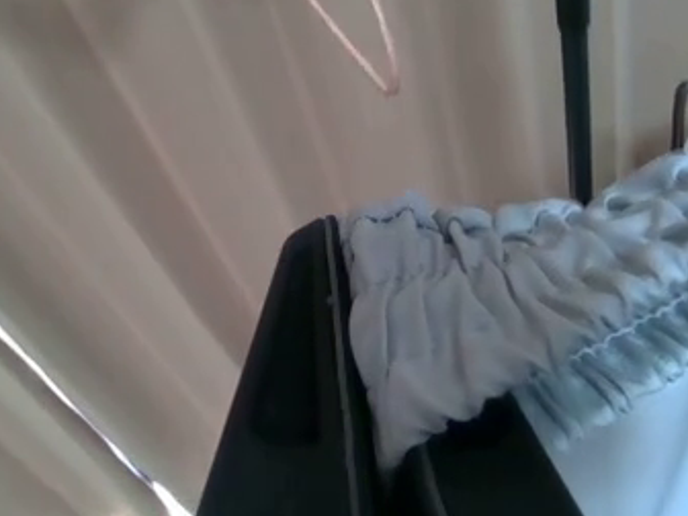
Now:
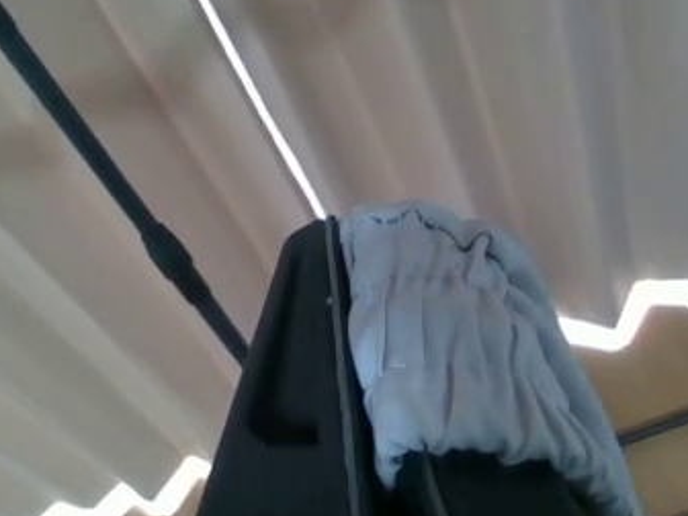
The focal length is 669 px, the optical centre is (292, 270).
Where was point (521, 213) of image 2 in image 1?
[243, 287]
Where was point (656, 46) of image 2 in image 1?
[339, 100]
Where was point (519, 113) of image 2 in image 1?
[212, 180]
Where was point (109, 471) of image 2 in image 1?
out of view
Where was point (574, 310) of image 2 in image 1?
hidden
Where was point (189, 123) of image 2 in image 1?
out of view
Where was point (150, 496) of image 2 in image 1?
out of view
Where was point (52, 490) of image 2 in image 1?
out of view
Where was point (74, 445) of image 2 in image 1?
out of view
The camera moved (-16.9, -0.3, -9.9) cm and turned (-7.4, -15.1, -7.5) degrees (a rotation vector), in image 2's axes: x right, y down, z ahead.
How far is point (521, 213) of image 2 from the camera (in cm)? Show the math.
In image 1: (243, 287)
Lens distortion: small
Without the rotation = (243, 287) rotated by (7.4, 15.1, 7.5) degrees = (425, 205)
Parallax in x = 425 − 521 = -96 px
Pixels from centre = 425 − 292 = 133 px
Depth = (focal length × move right − pixels from centre × move ahead) ÷ parallax = (669 × (-16.9) − 133 × (-9.9)) ÷ (-96) = (-11306.1 − (-1316.7)) ÷ (-96) = -9989.4 ÷ (-96) = 104.1 cm
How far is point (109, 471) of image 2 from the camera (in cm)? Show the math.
In image 1: out of view, so can't triangulate
Estimated depth ≈ 135.6 cm
